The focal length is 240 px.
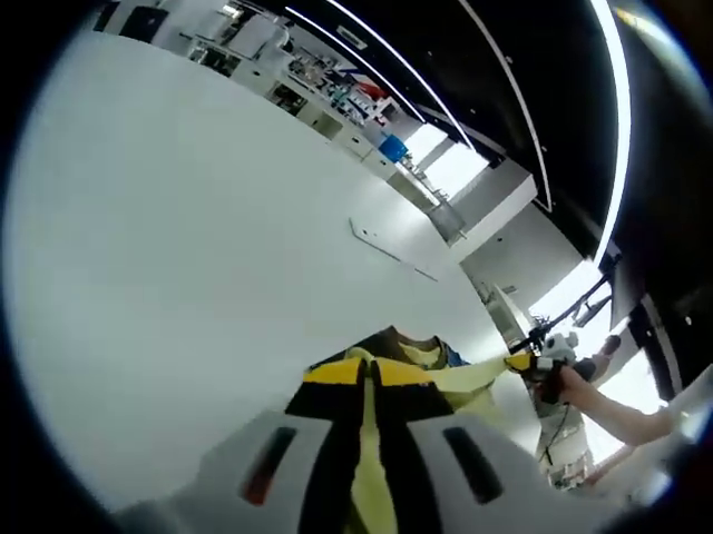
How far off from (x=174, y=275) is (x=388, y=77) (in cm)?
712.2

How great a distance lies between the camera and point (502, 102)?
2675mm

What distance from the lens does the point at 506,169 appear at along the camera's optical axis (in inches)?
155.56

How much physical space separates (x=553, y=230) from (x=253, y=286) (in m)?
5.710

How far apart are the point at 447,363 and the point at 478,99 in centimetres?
469.1

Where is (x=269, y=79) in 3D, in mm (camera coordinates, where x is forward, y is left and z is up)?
(1433, 839, 1548)

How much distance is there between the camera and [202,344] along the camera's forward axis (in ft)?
0.388

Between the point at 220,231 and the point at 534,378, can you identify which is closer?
the point at 220,231

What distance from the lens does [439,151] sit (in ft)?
19.460

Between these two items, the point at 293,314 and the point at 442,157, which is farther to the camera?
the point at 442,157

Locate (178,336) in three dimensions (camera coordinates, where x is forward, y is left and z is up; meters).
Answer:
(0.108, 0.120, -0.049)

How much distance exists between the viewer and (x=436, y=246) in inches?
34.13

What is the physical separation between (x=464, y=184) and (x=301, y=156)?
557.0 cm

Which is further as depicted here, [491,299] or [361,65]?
[361,65]

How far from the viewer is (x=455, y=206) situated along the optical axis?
455.0cm

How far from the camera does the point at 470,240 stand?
4353mm

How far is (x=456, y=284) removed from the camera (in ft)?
2.400

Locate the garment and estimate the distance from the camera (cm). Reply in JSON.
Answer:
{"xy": [418, 359], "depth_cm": 27.7}
